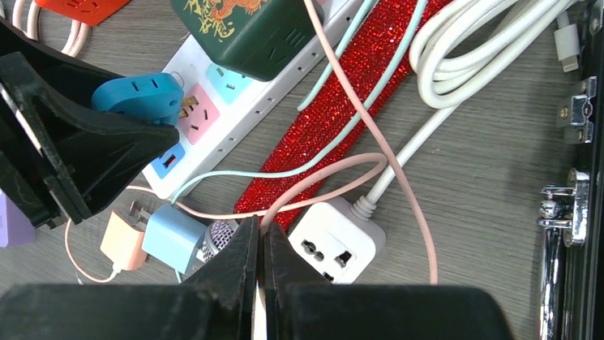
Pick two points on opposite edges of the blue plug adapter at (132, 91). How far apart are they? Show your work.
True size ≈ 5.2 cm
Edge pixels: (100, 85), (182, 101)
Size in the image = √((182 - 100)² + (101 - 85)²) = 84 px
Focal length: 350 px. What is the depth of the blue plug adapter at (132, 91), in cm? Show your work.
Distance from the camera = focal length · true size / size in the image = 350 · 5.2 / 84 = 21.7 cm
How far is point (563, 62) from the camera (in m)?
0.181
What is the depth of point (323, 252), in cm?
22.1
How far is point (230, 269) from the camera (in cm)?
9.0
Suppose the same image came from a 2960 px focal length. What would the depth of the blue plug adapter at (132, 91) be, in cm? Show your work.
Distance from the camera = focal length · true size / size in the image = 2960 · 5.2 / 84 = 183.2 cm
